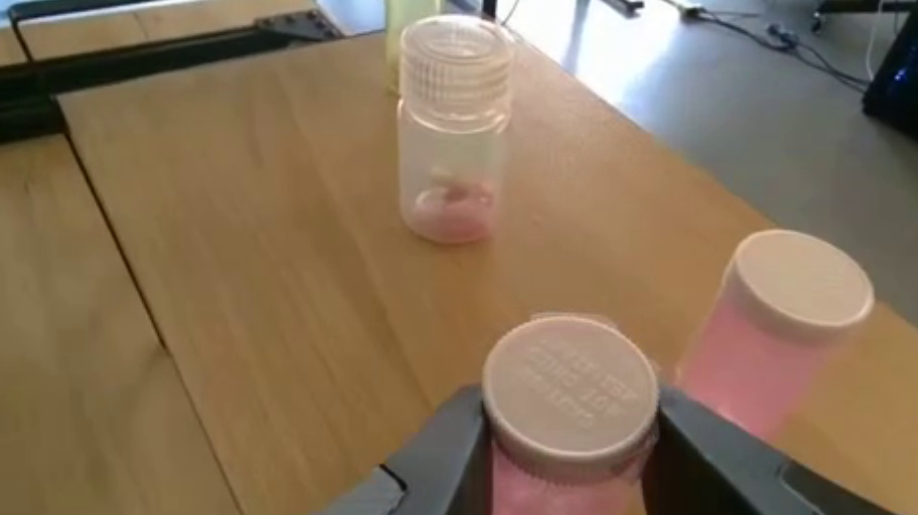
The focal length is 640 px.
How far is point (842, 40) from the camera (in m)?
2.825
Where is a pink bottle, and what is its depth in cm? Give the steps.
Position in the image: (797, 289)
Opposite edges: (719, 293), (824, 360)
Apparent span = √((824 - 719)² + (360 - 293)²) = 125 px
Actual span ≈ 2.2 cm
Distance from the camera = focal length · actual span / apparent span = 640 · 2.2 / 125 = 11.3 cm
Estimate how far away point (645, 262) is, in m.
0.210
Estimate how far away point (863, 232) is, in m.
1.910
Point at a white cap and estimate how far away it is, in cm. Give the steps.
Position in the image: (569, 376)
Opposite edges: (484, 398), (657, 398)
Apparent span = 657 - 484 = 173 px
Actual span ≈ 2.5 cm
Distance from the camera = focal length · actual span / apparent span = 640 · 2.5 / 173 = 9.2 cm
